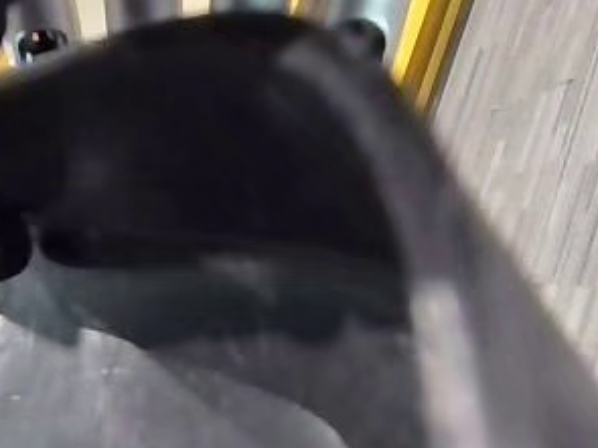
Given the spot at pixel x=550, y=80 and the spot at pixel x=390, y=100, return the one closer to the camera.

spot at pixel x=390, y=100

From where the camera stands, is the spot at pixel x=258, y=15 or the spot at pixel x=207, y=380 closer?

spot at pixel x=258, y=15

The spot at pixel x=459, y=355 is how far from the camera (centimeters)?

11.9

i need the depth for the spot at pixel x=532, y=359
Measure in centimeters.

12.0

Guess how far the spot at pixel x=382, y=104 is from the lens. Measure in centimeters.

10.8

